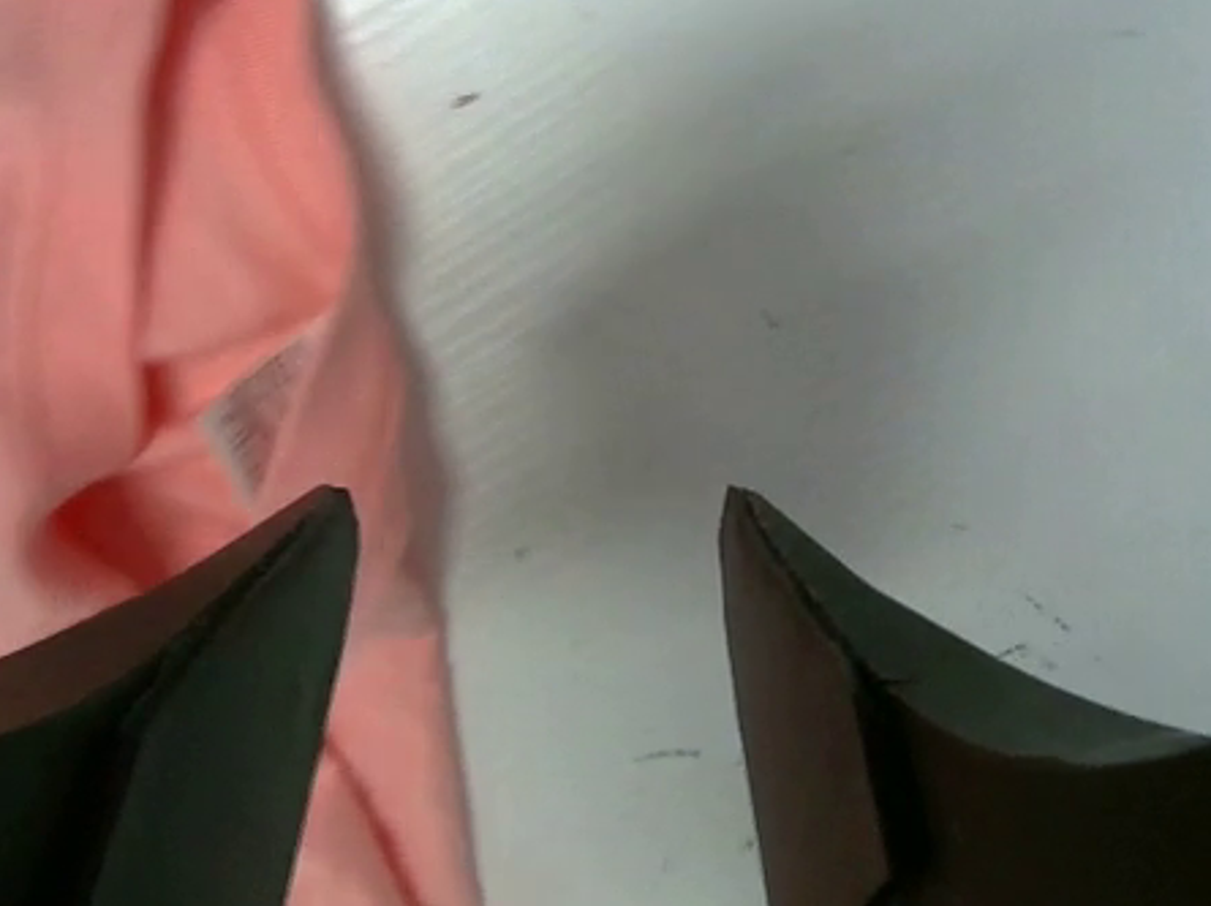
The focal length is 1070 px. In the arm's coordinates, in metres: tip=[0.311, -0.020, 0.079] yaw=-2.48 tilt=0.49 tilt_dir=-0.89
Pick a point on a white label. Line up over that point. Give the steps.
White label: at (268, 406)
Where the gripper would land: (553, 336)
Error right in the image ≈ -0.059 m
Error up in the image ≈ -0.016 m
Image right, in the arm's axes = (cos(yaw), sin(yaw)) = (cos(-2.48), sin(-2.48)) = (-0.789, -0.614)
Image up, in the arm's axes = (-sin(yaw), cos(yaw)) = (0.614, -0.789)
Move = error right * image right + error up * image up = -0.059 * (-0.789, -0.614) + (-0.016) * (0.614, -0.789) = (0.037, 0.049) m
Target = tip + move = (0.311, -0.020) + (0.037, 0.049) = (0.348, 0.029) m
Distance to move = sqrt(0.037^2 + 0.049^2) = 0.061 m
Lined up to begin with (within 0.02 m)? 0.061 >= 0.02, so no
